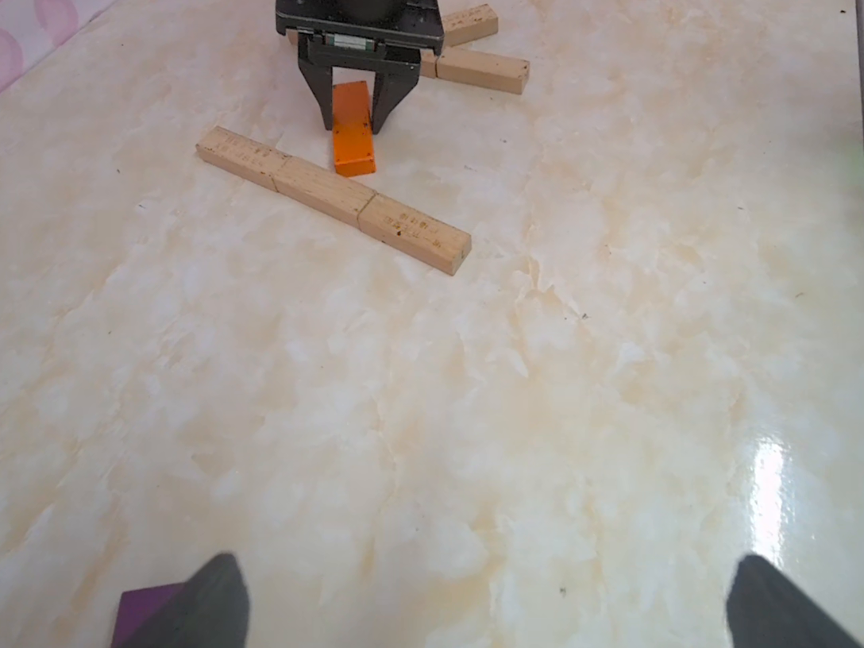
| gripper-frame offset to the orange block at (352, 94) (cm; count left and up and forward as positive) | 10.8, 1.7, 38.7 |
